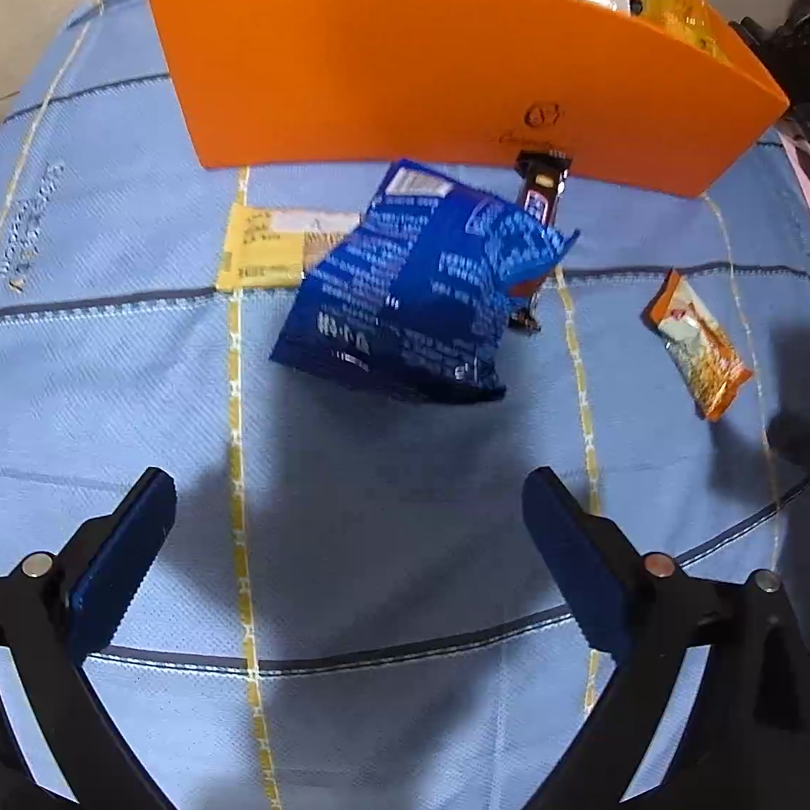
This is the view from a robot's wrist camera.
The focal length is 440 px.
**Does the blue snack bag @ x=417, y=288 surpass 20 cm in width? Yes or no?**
no

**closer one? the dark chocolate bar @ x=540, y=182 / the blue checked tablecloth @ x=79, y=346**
Pretty sure it's the blue checked tablecloth.

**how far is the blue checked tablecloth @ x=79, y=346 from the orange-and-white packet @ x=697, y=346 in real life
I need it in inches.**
Approximately 11.7 in.

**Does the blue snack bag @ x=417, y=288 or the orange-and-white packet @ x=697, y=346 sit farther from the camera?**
The orange-and-white packet, I'd say.

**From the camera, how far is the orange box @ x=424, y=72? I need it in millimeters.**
161 mm or so.

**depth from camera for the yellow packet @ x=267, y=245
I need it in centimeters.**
Looks like 18.8 cm.

